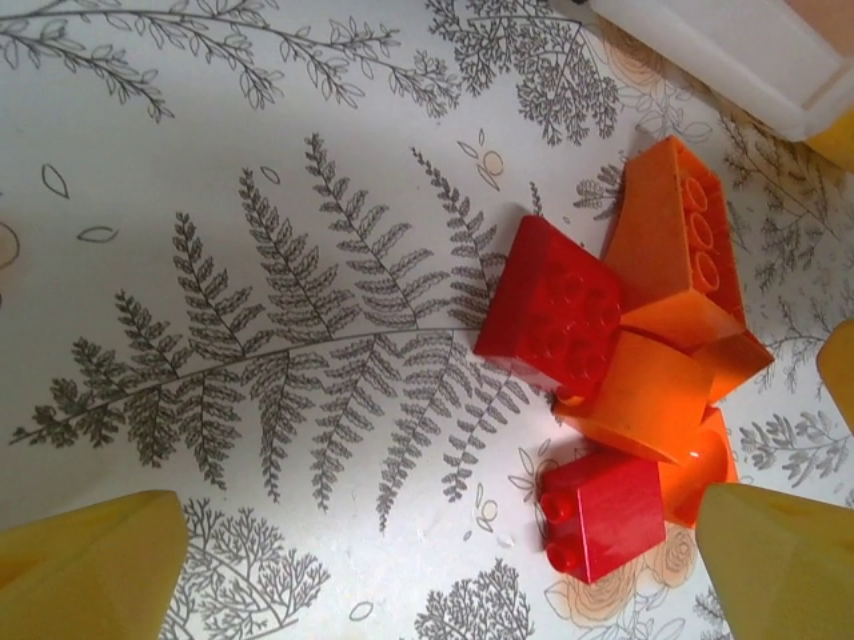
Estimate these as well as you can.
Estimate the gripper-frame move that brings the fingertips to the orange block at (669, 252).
7.1 centimetres right, 2.1 centimetres up, 8.3 centimetres forward

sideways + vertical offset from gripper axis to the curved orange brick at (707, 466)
9.8 centimetres right, 5.7 centimetres down

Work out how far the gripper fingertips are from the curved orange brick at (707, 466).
13.7 centimetres

